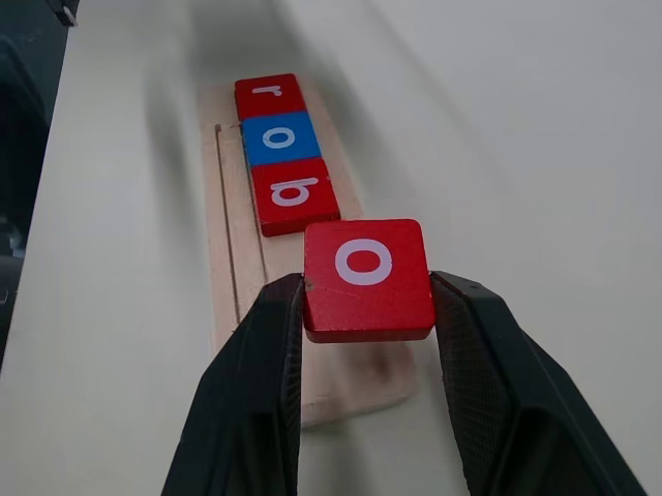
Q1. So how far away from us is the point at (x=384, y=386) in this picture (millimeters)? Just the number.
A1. 133

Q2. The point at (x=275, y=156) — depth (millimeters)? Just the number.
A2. 176

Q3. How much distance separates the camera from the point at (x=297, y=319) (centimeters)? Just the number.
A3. 8.3

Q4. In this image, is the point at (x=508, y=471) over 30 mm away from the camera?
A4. yes

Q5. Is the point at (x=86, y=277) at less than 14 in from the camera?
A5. yes

